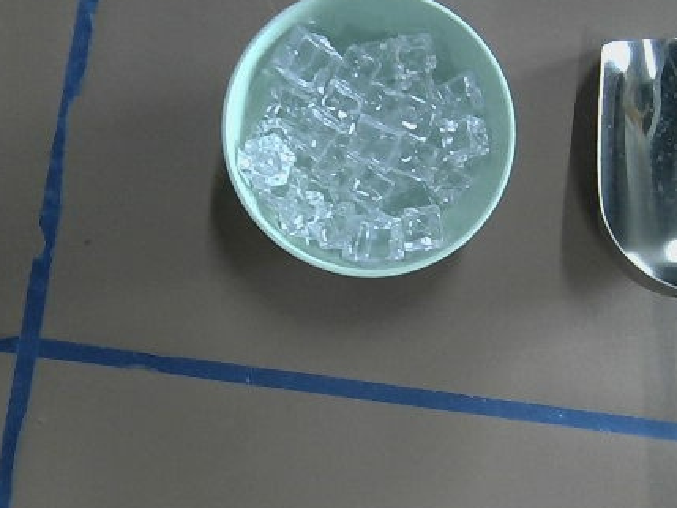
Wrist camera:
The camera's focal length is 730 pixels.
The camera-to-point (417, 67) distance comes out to 14 inches.
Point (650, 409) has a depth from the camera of 15 inches.
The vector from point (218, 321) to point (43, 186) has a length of 4 inches.
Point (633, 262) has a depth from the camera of 14 inches.
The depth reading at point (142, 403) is 15 inches.
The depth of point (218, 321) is 15 inches.
